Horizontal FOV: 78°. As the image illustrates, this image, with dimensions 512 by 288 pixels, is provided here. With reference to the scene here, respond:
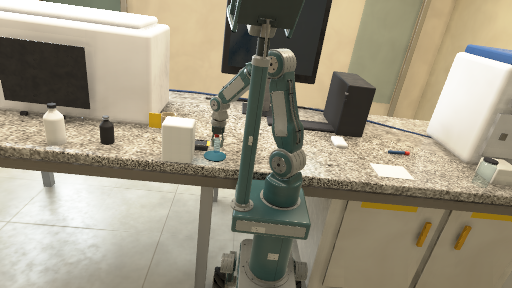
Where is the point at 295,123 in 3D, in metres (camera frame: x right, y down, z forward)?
(0.141, -0.073, 1.125)

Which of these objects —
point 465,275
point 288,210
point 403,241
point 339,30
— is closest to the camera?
point 288,210

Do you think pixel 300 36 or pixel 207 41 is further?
pixel 207 41

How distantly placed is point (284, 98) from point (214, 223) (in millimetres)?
1506

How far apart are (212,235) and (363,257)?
3.354ft

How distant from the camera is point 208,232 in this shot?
159.8cm

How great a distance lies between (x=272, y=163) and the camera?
1.19 metres

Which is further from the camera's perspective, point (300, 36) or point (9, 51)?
point (300, 36)

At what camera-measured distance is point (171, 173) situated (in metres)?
1.39

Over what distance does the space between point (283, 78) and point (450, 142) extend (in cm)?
136.5

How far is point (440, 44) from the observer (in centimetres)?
407.5

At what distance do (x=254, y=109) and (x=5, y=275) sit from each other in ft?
5.78

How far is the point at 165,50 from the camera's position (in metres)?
1.81

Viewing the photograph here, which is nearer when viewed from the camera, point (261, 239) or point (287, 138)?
point (287, 138)

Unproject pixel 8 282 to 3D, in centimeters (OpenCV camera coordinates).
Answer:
(-133.5, 74.7, 170.3)

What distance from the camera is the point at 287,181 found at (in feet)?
3.88

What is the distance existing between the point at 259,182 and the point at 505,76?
4.403 feet

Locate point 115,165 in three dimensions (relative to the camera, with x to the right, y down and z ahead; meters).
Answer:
(-0.611, 0.094, 1.374)

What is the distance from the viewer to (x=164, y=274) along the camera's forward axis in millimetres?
1882

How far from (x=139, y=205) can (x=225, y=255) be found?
1.16 meters

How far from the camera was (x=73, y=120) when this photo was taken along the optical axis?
1633 mm

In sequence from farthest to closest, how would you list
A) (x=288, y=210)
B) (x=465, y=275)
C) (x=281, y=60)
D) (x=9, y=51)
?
(x=465, y=275) → (x=9, y=51) → (x=288, y=210) → (x=281, y=60)

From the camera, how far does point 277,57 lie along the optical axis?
3.516 feet
